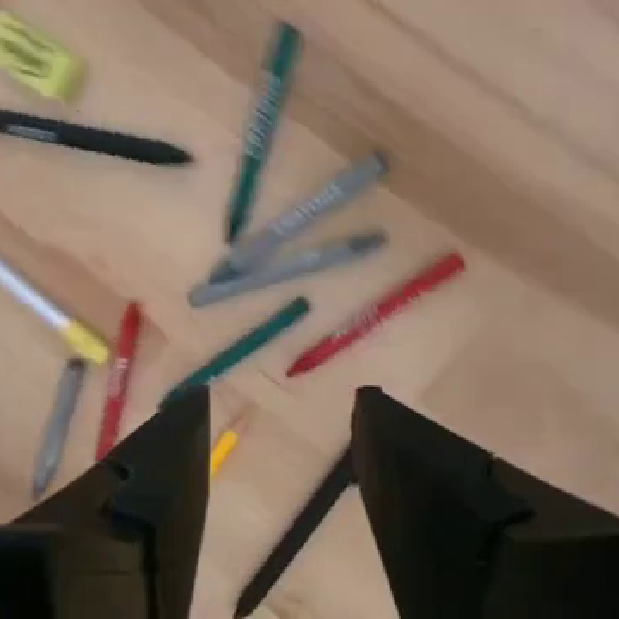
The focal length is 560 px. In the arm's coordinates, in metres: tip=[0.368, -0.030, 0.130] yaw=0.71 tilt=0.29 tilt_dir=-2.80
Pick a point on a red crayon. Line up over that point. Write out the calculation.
Red crayon: at (439, 272)
Where the gripper would land: (346, 280)
Error right in the image ~ 0.037 m
Error up in the image ~ 0.005 m
Image right, in the arm's axes = (cos(yaw), sin(yaw)) = (cos(0.71), sin(0.71)) = (0.758, 0.652)
Image up, in the arm's axes = (-sin(yaw), cos(yaw)) = (-0.652, 0.758)
Move = error right * image right + error up * image up = 0.037 * (0.758, 0.652) + 0.005 * (-0.652, 0.758) = (0.025, 0.028) m
Target = tip + move = (0.368, -0.030) + (0.025, 0.028) = (0.393, -0.002) m
Distance to move = sqrt(0.025**2 + 0.028**2) = 0.038 m
Lined up already (within 0.02 m)? 0.038 >= 0.02, so no
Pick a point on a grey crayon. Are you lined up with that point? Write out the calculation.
Grey crayon: at (348, 250)
Where the gripper would land: (346, 280)
Error right in the image ~ 0.000 m
Error up in the image ~ 0.013 m
Image right, in the arm's axes = (cos(yaw), sin(yaw)) = (cos(0.71), sin(0.71)) = (0.758, 0.652)
Image up, in the arm's axes = (-sin(yaw), cos(yaw)) = (-0.652, 0.758)
Move = error right * image right + error up * image up = 0.000 * (0.758, 0.652) + 0.013 * (-0.652, 0.758) = (-0.008, 0.010) m
Target = tip + move = (0.368, -0.030) + (-0.008, 0.010) = (0.360, -0.020) m
Distance to move = sqrt((-0.008)**2 + 0.010**2) = 0.013 m
Lined up (within 0.02 m)? 0.013 < 0.02, so yes
